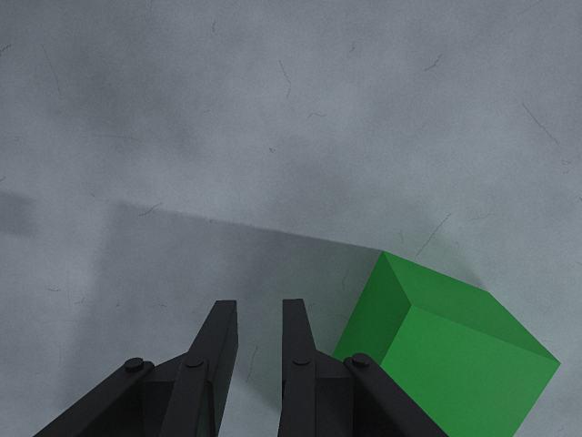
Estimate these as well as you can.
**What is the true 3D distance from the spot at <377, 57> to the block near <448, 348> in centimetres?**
~12.8 cm

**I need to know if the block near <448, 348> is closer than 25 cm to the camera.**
yes

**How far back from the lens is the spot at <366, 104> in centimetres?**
~18.8 cm

